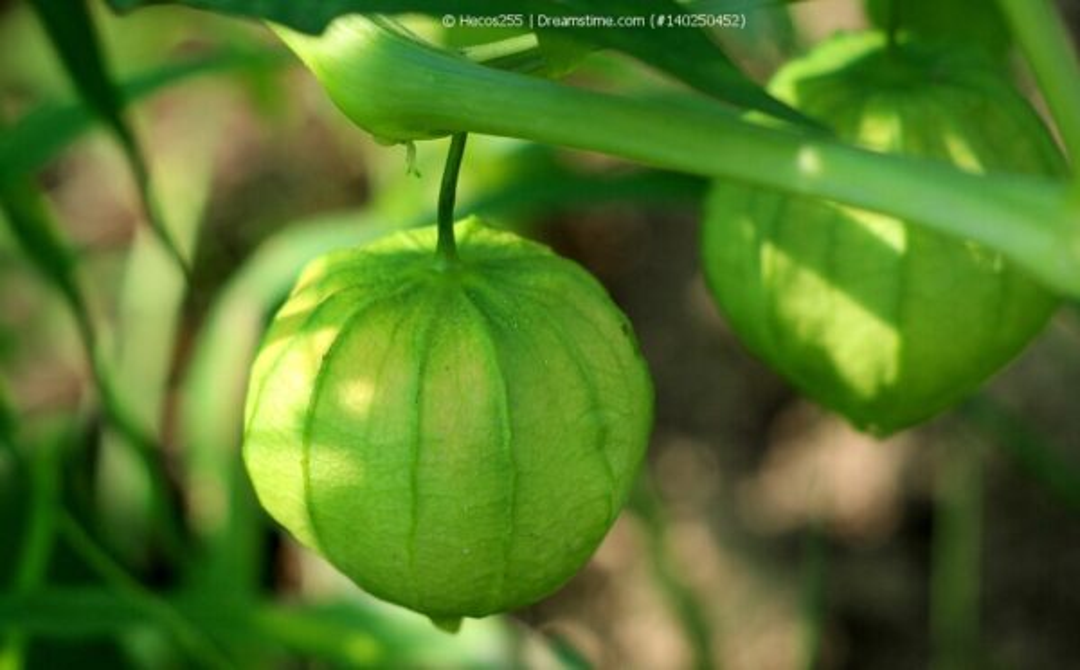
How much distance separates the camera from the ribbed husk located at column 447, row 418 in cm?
Depth: 29.3 cm.
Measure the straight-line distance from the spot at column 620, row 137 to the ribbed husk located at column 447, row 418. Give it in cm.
Looks like 4.7 cm.
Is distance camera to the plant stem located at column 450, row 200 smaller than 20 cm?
No.
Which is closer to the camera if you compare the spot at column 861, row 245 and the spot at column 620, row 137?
The spot at column 620, row 137, I think.
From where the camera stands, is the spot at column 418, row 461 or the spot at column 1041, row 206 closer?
I'd say the spot at column 1041, row 206.
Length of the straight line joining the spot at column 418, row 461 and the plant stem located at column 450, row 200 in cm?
Around 2.8 cm, point to point.
